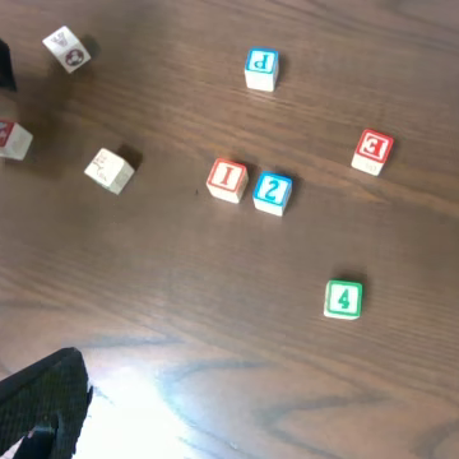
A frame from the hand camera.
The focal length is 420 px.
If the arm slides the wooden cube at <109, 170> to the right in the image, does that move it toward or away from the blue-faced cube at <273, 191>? Toward.
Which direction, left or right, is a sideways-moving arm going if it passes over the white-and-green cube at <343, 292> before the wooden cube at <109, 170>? Left.
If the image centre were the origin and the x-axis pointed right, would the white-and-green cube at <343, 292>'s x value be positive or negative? Positive.
